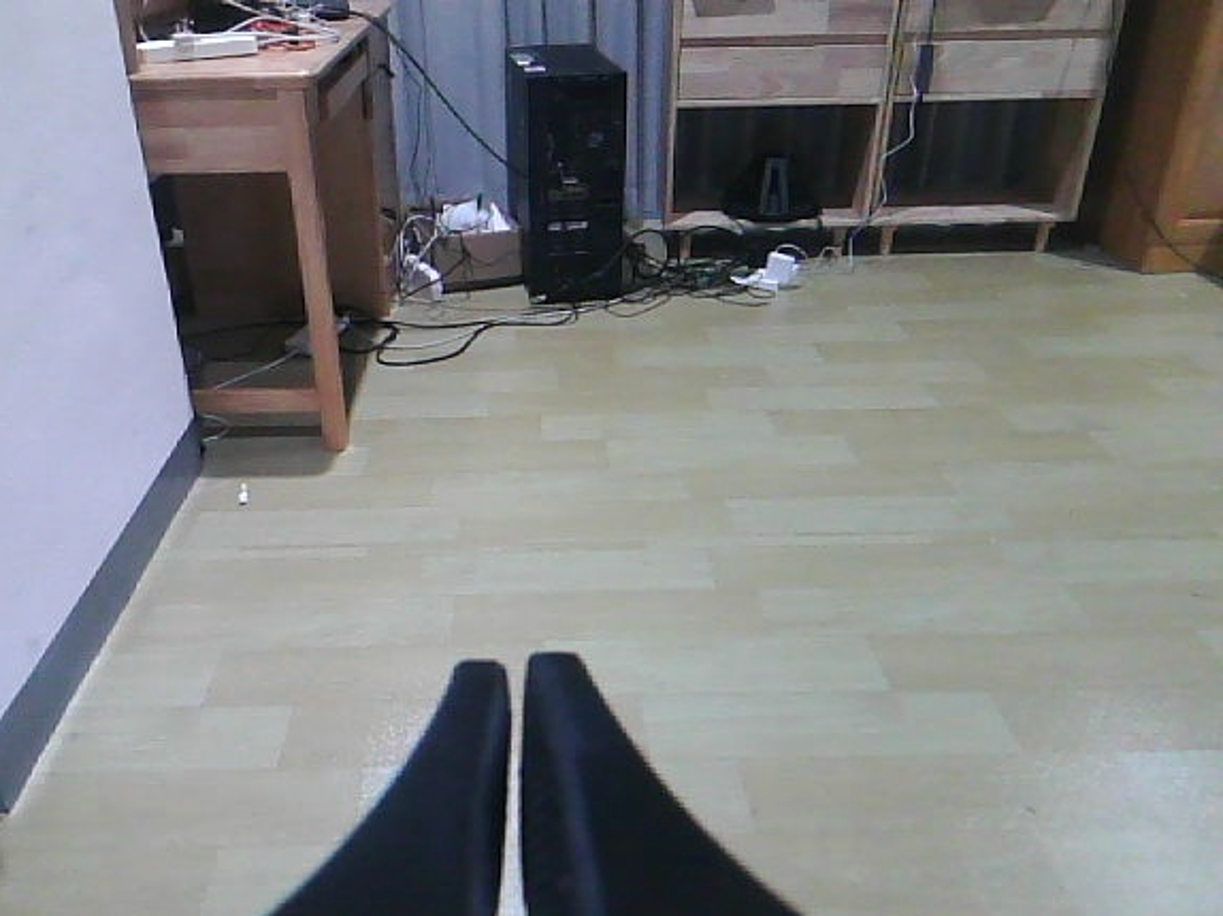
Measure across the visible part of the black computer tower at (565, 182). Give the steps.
True size ≈ 68.2 cm
Edge pixels: (565, 45), (565, 301)
Apparent size = 301 - 45 = 256 px
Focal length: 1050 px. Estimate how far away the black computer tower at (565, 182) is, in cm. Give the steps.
Depth = focal length * true size / apparent size = 1050 * 68.2 / 256 = 279.7 cm
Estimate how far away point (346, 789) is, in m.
1.343
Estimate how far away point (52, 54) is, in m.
1.482
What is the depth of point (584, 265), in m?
2.844
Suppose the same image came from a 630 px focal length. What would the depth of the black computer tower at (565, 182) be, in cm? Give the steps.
Depth = focal length * true size / apparent size = 630 * 68.2 / 256 = 167.8 cm
